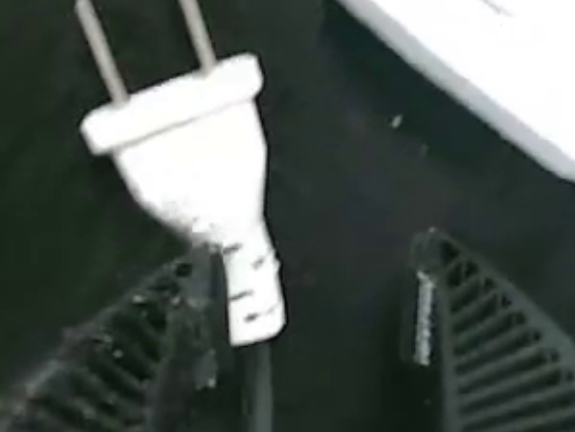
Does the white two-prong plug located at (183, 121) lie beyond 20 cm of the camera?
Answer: no
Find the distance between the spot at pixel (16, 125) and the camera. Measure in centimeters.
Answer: 12.3 cm
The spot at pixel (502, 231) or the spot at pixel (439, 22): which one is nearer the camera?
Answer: the spot at pixel (439, 22)
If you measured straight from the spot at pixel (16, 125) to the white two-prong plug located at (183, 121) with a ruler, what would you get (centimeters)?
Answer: 2.5 cm
